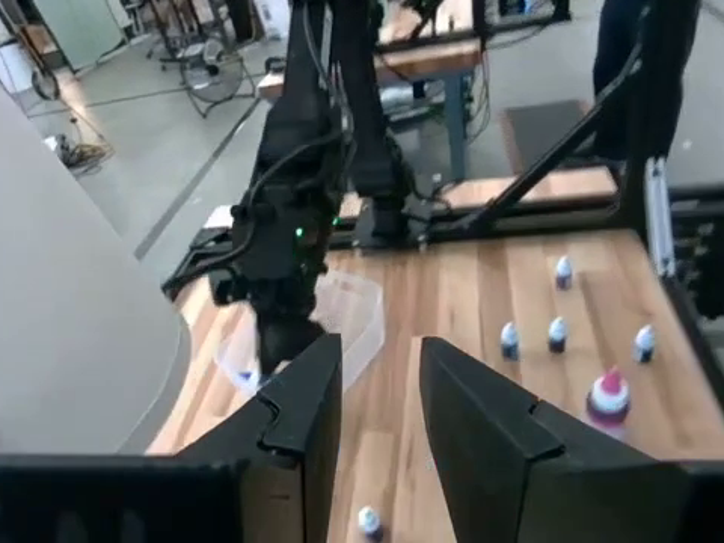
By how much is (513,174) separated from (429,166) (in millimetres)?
436

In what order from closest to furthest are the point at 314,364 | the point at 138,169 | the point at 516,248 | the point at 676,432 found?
the point at 314,364 < the point at 676,432 < the point at 516,248 < the point at 138,169

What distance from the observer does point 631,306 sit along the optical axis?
637mm

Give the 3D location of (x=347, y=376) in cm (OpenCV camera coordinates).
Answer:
(-1.8, 13.2, 61.5)

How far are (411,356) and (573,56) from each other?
153.64 inches

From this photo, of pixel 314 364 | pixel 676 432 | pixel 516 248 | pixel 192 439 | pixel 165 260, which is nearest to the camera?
pixel 314 364

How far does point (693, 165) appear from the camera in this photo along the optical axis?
2.38 metres

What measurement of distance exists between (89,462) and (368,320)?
2.178 ft

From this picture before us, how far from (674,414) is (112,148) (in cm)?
460.3

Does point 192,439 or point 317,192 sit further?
point 192,439

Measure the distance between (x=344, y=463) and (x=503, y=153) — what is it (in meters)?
2.59

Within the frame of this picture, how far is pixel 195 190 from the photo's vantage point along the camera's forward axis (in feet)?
10.58

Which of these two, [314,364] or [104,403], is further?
[104,403]

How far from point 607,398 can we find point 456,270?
13.79 inches

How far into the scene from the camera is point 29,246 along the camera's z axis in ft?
0.81

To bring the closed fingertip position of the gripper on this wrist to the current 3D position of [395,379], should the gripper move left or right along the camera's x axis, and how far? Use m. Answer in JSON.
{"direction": "right", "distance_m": 0.036}

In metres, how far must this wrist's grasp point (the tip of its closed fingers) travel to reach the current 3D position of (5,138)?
0.26

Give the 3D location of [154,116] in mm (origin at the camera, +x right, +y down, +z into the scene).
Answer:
(-2011, -1498, 4654)

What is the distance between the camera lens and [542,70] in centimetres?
366.1

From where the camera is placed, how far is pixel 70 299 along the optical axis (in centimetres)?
26.1

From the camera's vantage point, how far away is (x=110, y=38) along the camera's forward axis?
4.61 meters

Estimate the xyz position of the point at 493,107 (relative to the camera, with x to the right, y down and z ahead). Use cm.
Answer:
(87.7, -109.0, 328.8)

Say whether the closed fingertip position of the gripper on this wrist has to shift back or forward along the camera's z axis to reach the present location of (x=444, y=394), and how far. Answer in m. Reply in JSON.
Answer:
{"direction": "back", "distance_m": 0.020}

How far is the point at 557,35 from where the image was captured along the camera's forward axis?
4.22 m

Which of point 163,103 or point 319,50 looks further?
point 163,103

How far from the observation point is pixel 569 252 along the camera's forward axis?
74.2cm

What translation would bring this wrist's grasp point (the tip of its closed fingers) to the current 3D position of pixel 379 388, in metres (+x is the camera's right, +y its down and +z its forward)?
(0.015, 0.125, 0.498)
